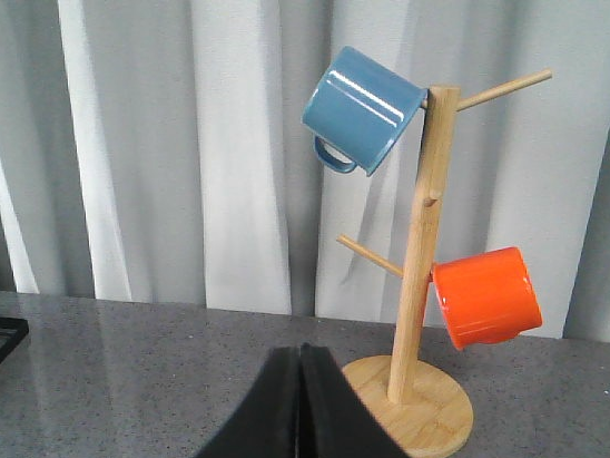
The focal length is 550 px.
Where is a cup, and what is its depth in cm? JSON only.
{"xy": [361, 106], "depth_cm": 37.4}
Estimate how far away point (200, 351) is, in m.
0.576
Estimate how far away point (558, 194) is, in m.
0.537
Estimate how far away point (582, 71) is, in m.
0.485
